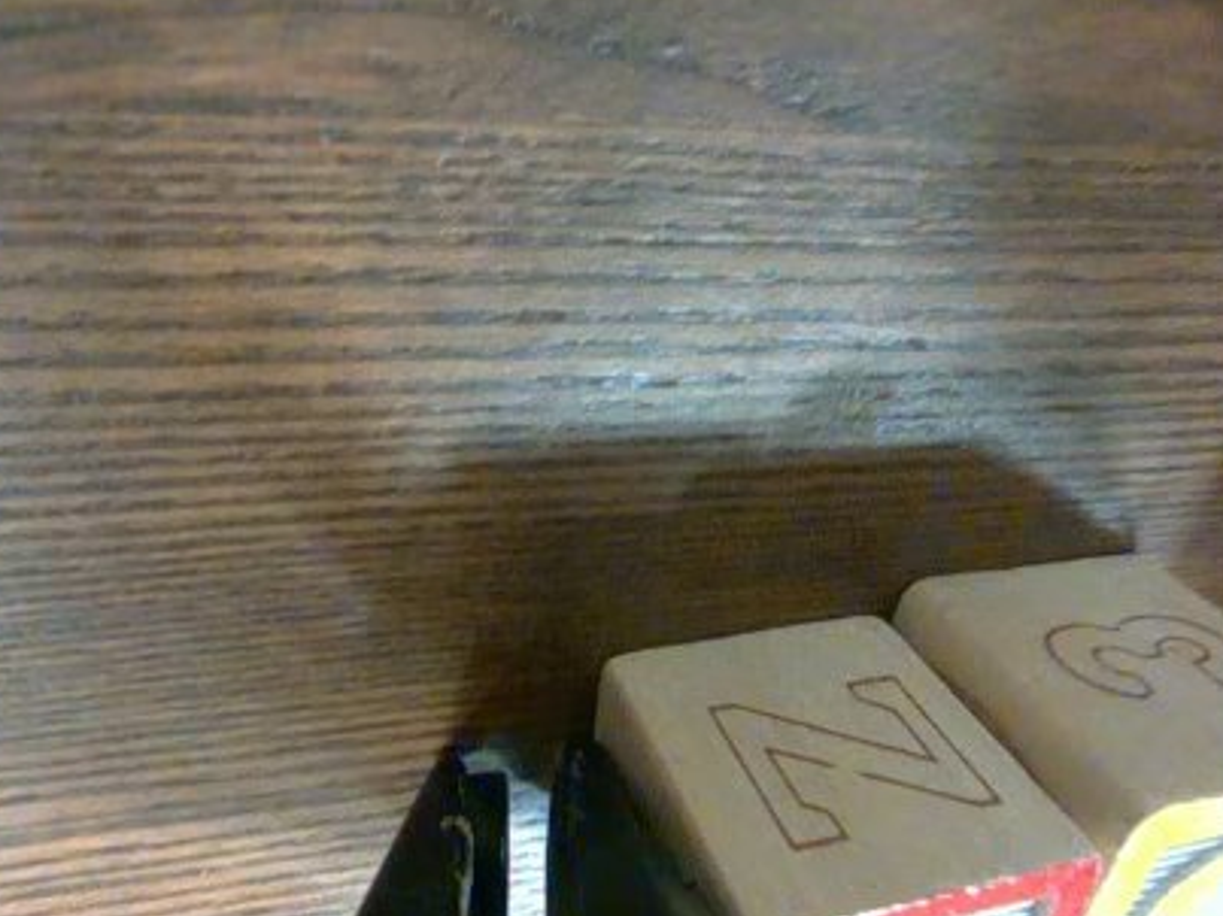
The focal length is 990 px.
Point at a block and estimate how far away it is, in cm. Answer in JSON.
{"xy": [884, 881], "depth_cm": 6.9}
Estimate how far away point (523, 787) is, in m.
0.099
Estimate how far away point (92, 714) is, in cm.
8.2
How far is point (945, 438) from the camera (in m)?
0.090
